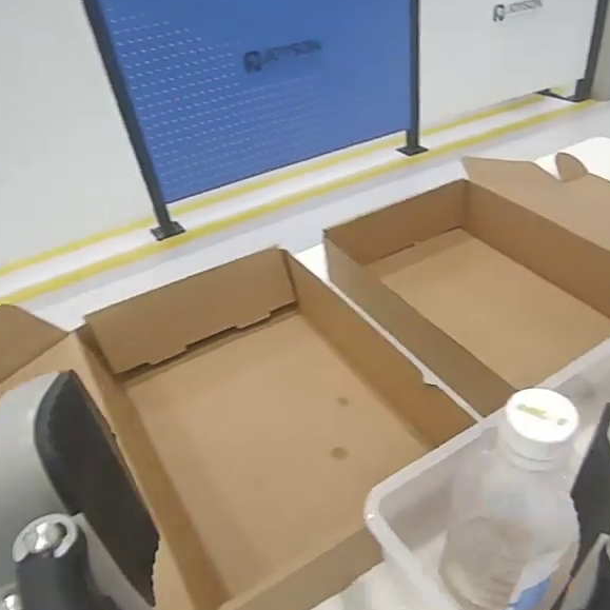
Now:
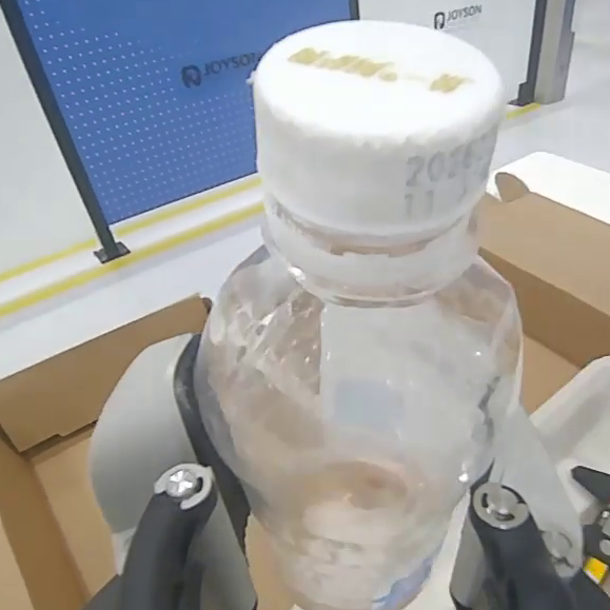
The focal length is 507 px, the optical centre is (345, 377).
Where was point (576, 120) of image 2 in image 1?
out of view
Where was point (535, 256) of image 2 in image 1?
[594, 226]
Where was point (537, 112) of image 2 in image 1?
[594, 108]
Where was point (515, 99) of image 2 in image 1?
[572, 95]
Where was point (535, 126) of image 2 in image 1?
[592, 122]
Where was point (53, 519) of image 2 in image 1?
[143, 433]
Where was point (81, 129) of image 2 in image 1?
[145, 110]
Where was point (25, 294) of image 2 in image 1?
[85, 267]
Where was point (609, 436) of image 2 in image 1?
out of view
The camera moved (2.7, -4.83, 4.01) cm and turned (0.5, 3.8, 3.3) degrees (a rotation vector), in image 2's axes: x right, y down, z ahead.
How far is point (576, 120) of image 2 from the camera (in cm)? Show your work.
Match in image 1: out of view, so can't triangulate
Depth by eye ≈ 302.9 cm
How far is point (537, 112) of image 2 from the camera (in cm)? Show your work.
Match in image 1: (594, 108)
Lens distortion: too large to triangulate
Depth by eye ≈ 315.0 cm
